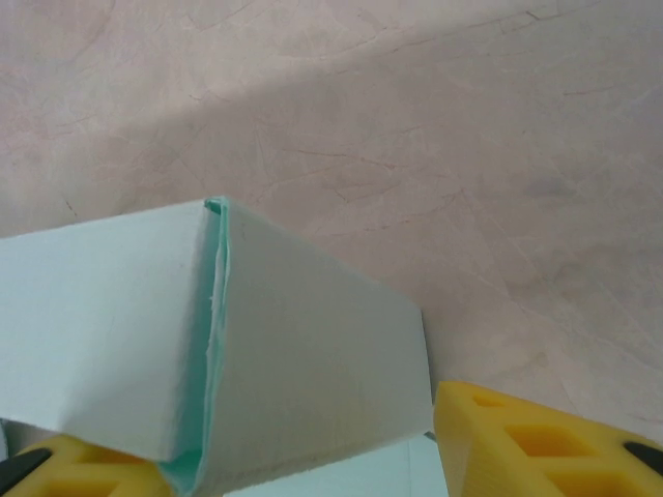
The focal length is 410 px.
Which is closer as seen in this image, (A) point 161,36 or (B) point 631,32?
(B) point 631,32

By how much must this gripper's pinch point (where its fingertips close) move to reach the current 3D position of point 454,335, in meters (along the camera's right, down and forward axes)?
(0.042, -0.006, 0.046)

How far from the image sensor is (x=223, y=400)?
60 mm

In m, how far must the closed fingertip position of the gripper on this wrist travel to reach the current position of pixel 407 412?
0.036

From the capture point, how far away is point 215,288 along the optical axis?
6.5 centimetres

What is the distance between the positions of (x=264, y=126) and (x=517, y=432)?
0.163m

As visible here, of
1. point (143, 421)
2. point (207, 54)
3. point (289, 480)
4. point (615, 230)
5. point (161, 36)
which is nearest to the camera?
point (143, 421)

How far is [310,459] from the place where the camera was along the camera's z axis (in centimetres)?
7.5

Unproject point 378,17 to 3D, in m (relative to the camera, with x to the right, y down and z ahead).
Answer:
(0.021, -0.096, 0.167)

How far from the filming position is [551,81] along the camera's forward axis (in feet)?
0.434

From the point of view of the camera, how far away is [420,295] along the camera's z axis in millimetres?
146

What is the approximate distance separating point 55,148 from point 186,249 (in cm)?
28.4

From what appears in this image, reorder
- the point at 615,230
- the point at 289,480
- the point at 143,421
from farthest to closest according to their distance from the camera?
the point at 289,480 > the point at 615,230 > the point at 143,421

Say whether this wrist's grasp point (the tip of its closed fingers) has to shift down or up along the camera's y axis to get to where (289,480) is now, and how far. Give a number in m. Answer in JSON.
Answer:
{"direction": "down", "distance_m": 0.059}

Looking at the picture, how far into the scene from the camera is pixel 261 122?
7.55 inches

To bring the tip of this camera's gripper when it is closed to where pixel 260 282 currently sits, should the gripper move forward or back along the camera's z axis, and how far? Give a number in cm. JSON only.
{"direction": "back", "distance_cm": 2.1}

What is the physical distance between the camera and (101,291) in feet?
0.242

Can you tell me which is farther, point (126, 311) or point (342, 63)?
point (342, 63)

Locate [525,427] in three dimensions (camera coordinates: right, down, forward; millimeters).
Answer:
(34, 31, 70)

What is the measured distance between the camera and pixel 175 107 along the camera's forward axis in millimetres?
224

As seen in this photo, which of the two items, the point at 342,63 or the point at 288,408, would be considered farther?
the point at 342,63

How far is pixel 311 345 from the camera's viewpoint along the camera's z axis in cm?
8.1

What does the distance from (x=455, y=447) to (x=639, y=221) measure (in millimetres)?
90

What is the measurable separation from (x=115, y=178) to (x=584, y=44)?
24.1 centimetres

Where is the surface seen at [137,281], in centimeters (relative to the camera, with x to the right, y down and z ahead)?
(-3.3, 0.5, 7.0)

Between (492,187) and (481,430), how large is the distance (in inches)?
3.65
